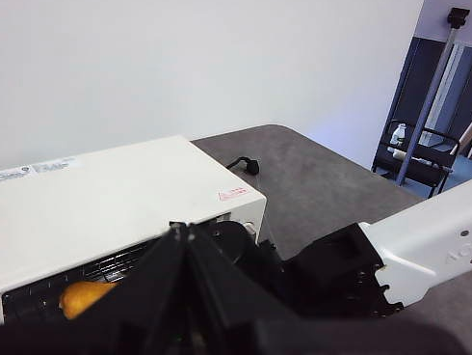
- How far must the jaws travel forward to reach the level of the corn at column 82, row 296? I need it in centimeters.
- 27.3 centimeters
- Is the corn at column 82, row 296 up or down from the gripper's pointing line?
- Down
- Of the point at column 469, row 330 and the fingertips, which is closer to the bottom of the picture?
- The point at column 469, row 330
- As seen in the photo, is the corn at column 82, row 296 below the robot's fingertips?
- Yes
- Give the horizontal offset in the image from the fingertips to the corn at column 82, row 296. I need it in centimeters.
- Left 10.9 centimeters
